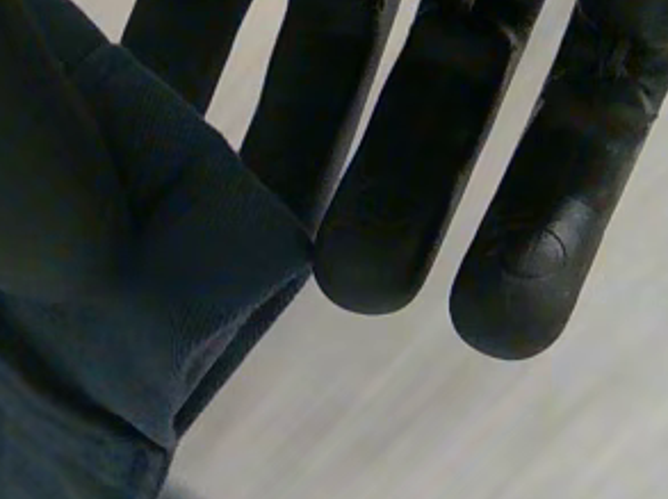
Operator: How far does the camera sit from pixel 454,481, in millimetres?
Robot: Around 569 millimetres
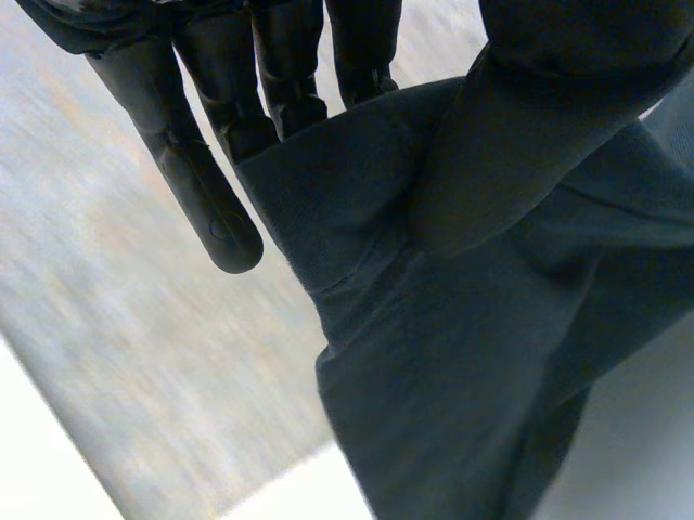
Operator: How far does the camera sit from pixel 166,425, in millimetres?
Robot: Around 575 millimetres
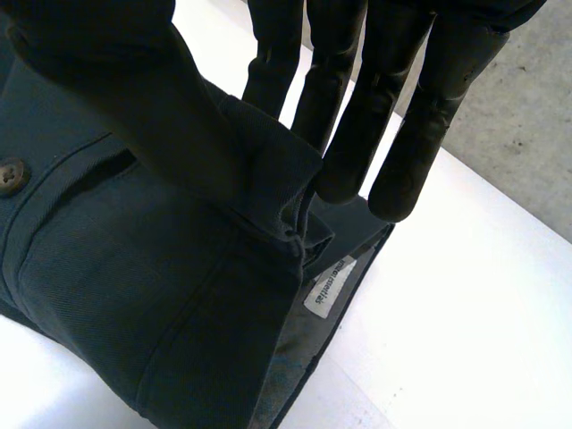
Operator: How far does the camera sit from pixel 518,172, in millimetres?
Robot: Around 590 millimetres
